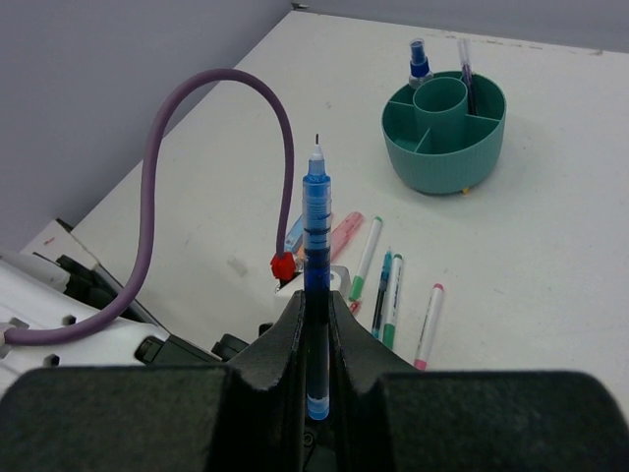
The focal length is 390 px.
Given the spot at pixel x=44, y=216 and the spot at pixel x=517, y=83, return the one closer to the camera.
The spot at pixel x=517, y=83
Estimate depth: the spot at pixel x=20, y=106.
Approximately 63.3 cm
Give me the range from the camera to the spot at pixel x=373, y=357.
Approximately 8.5 cm
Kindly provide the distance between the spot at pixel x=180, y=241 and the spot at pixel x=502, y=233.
Approximately 48.0 cm
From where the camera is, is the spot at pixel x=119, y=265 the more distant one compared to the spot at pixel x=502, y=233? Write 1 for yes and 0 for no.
1
